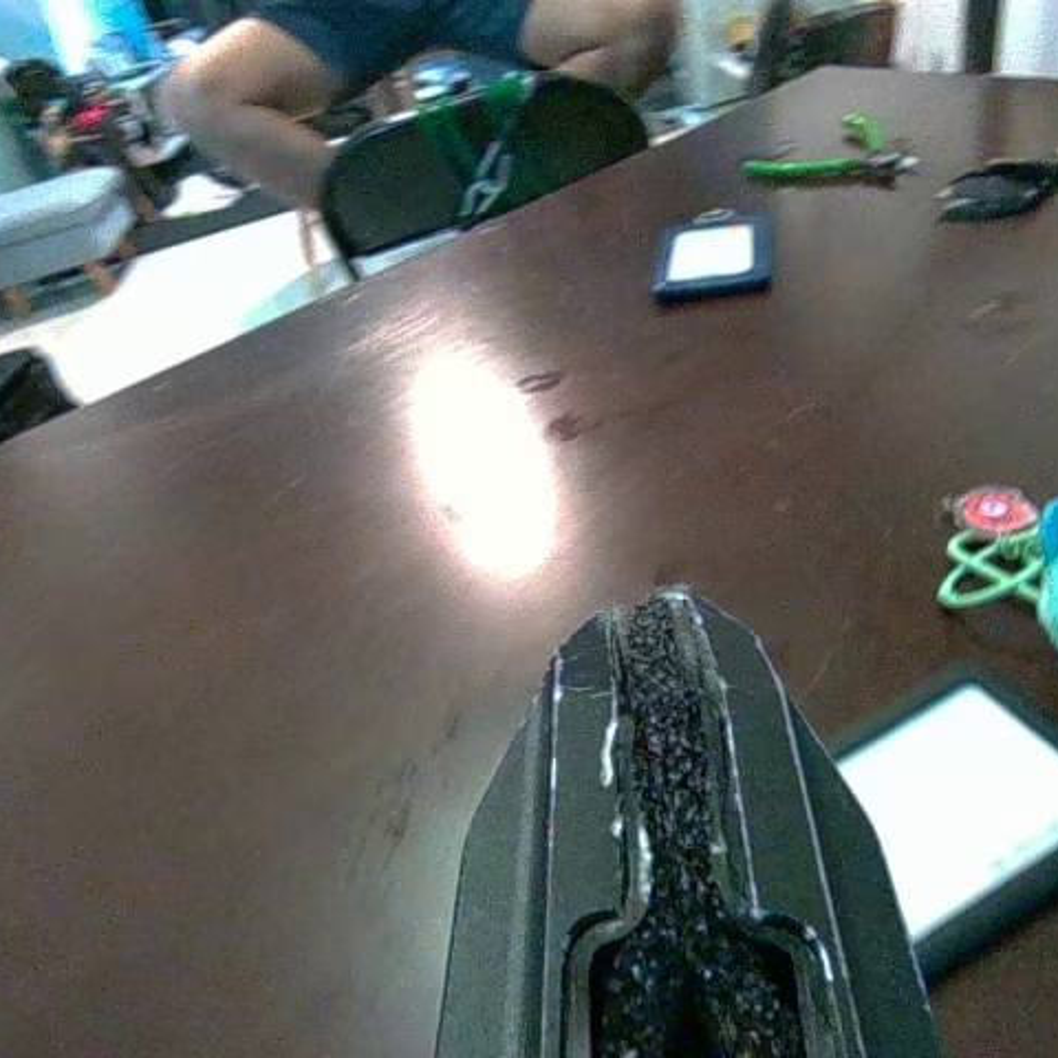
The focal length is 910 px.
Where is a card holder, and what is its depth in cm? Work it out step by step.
Position in the image: (973, 796)
Edges: (913, 698), (1048, 905)
Size in pixels = sqrt((1048 - 913)**2 + (905 - 698)**2) = 247 px
Real size ~ 5.8 cm
Depth = focal length * real size / size in pixels = 910 * 5.8 / 247 = 21.4 cm
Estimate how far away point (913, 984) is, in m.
0.061
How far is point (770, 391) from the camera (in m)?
0.405
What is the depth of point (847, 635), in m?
0.272
